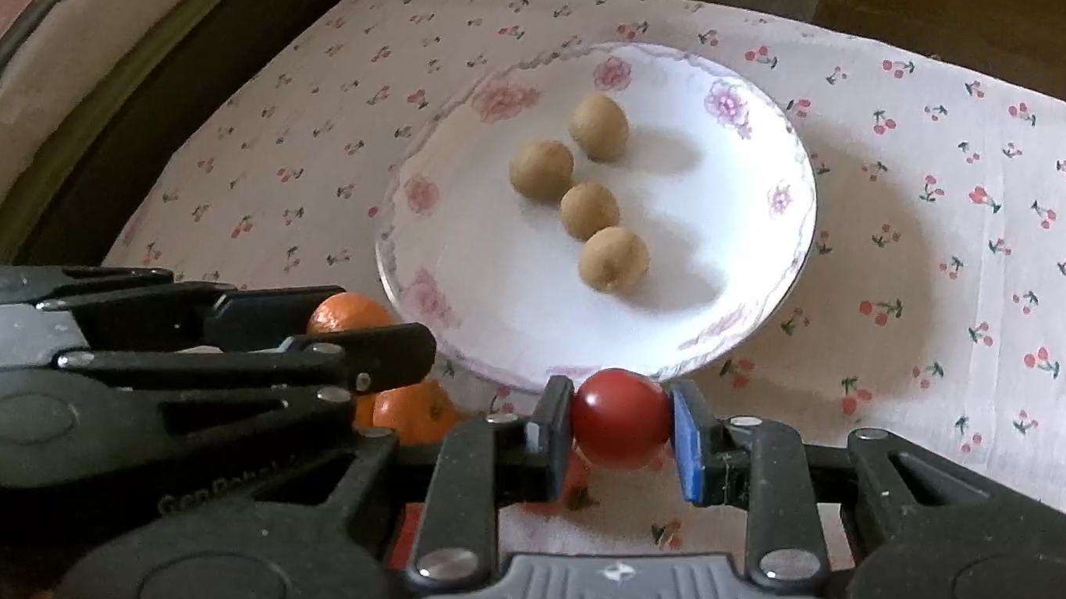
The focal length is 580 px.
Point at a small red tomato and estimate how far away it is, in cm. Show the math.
Location: (621, 418)
Opposite edges: (621, 370), (621, 467)
Apparent size = 467 - 370 = 97 px
Real size: about 2.3 cm
Depth = focal length * real size / apparent size = 580 * 2.3 / 97 = 13.8 cm
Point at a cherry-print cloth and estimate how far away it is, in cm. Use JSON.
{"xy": [964, 200], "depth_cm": 24.8}
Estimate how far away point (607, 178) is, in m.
0.267
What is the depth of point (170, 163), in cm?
30.8
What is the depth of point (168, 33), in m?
0.298
